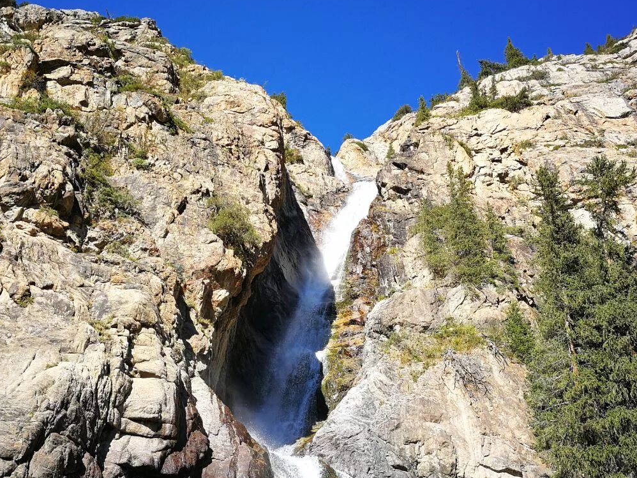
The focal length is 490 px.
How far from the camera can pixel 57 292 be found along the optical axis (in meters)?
13.9

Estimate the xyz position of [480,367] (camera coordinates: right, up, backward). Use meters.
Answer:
(7.29, -5.83, -21.82)

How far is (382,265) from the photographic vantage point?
31437 millimetres

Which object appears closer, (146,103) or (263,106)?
(146,103)

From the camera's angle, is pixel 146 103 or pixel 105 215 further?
pixel 146 103

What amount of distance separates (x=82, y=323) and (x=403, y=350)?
15.3m

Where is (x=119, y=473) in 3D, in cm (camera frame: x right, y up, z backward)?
(-494, -580, -1176)

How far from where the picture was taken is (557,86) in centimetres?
4537

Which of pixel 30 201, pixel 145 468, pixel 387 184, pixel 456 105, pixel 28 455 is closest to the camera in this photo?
pixel 28 455

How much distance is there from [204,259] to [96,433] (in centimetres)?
853

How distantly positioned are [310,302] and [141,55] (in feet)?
63.4

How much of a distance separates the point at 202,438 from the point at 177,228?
346 inches

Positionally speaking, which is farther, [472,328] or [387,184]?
[387,184]

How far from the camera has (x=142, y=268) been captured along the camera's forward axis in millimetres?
16938

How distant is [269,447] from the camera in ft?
74.2

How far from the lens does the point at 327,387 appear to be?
1039 inches

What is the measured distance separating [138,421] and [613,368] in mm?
16378

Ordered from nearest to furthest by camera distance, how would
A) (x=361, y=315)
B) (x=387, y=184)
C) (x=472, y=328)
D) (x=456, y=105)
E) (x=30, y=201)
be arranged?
(x=30, y=201), (x=472, y=328), (x=361, y=315), (x=387, y=184), (x=456, y=105)

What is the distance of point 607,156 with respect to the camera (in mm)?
32797

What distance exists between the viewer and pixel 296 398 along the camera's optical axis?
2691 cm

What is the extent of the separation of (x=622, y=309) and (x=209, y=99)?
2489 cm

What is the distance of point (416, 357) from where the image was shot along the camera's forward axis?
2319cm

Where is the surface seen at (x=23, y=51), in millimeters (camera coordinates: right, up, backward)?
(-13811, 8758, -22871)
